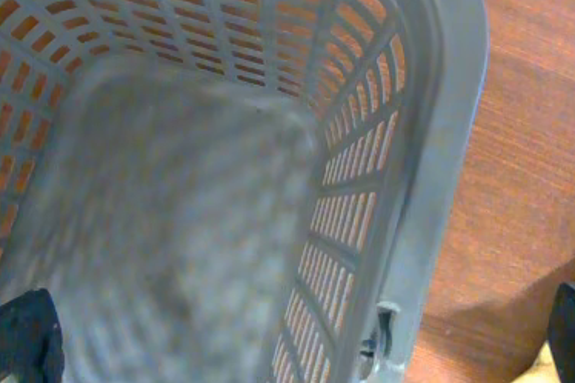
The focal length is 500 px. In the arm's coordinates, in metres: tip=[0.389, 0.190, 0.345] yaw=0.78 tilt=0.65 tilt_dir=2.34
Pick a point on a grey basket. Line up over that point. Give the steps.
Grey basket: at (249, 19)
Spot straight below the gripper: (300, 254)
Offset right in the picture ≈ -0.033 m
Offset up in the picture ≈ 0.143 m
Picture right, in the arm's axes = (cos(yaw), sin(yaw)) = (cos(0.78), sin(0.78)) = (0.711, 0.703)
Picture up, in the arm's axes = (-sin(yaw), cos(yaw)) = (-0.703, 0.711)
Move = offset right × picture right + offset up × picture up = -0.033 × (0.711, 0.703) + 0.143 × (-0.703, 0.711) = (-0.124, 0.078) m
New position = tip + move = (0.389, 0.190) + (-0.124, 0.078) = (0.265, 0.268) m
Distance to move = √((-0.124)² + 0.078²) = 0.146 m
Lined up before the move (within 0.02 m)? 0.146 ≥ 0.02, so no
